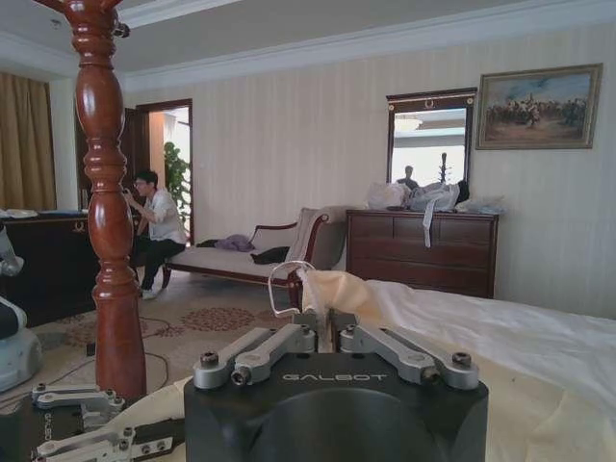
(1) Give me the direct distance from the surface at (x=281, y=189) to the surface at (x=247, y=275). Reply in plain English.
Solution: Close to 1.11 m.
(2) How much distance separates the camera from the surface at (x=281, y=189)? Reply in plain English.
Solution: Depth: 4.05 m.
(3) Assess if the surface at (x=533, y=64) is at a larger distance from the camera than the surface at (x=51, y=103). Answer yes or no.
Solution: no
(4) I'd like the distance from the camera to the surface at (x=403, y=39). Reply in plain English.
Solution: Depth: 3.35 m.
(5) Which would the camera see as farther away: the surface at (x=261, y=286) or the surface at (x=247, y=275)? Reply in plain English.
Solution: The surface at (x=261, y=286), by depth.
(6) what is distance of the surface at (x=583, y=32) to the camera
Reply in plain English.
Solution: Close to 2.79 m.
(7) How far is the surface at (x=51, y=103) from the surface at (x=261, y=286)? Reply in plain English.
Solution: Just about 3.16 m.
(8) Quick check: how far is the surface at (x=533, y=64) from the surface at (x=583, y=32)? Reply in plain English.
Solution: About 0.35 m apart.
